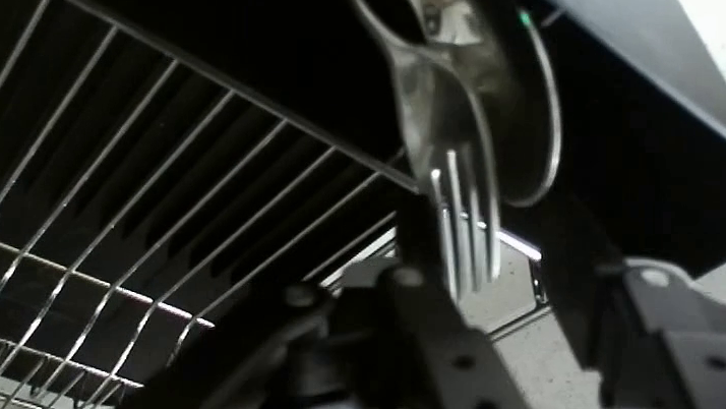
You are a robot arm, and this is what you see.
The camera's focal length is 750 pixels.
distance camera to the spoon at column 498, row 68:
15cm.
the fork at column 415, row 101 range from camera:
16cm.
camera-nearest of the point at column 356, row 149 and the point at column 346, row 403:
The point at column 346, row 403.
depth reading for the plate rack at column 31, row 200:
35cm.
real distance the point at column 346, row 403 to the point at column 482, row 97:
7cm.
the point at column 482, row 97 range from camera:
15cm.
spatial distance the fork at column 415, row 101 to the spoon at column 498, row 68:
2cm.
